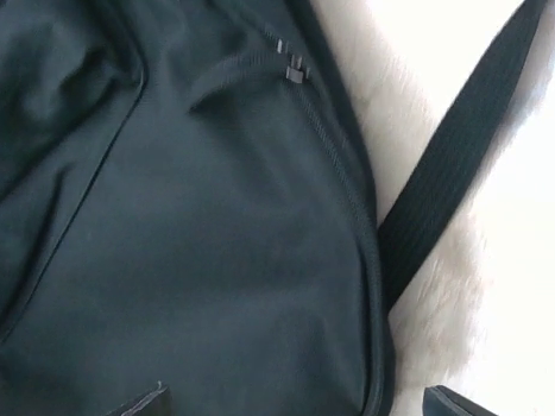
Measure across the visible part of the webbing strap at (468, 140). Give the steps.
Physical size ≈ 2.0 cm
Edge pixels: (439, 125), (486, 150)
Size in the image = √((486 − 439)² + (150 − 125)²) = 53 px
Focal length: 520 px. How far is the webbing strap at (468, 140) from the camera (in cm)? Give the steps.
Depth = focal length × physical size ÷ size in the image = 520 × 2.0 ÷ 53 = 19.6 cm
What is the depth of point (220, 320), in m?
0.23
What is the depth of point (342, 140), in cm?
18.5
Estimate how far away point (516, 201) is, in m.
0.19
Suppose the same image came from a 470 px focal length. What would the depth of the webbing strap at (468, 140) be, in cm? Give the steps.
Depth = focal length × physical size ÷ size in the image = 470 × 2.0 ÷ 53 = 17.7 cm
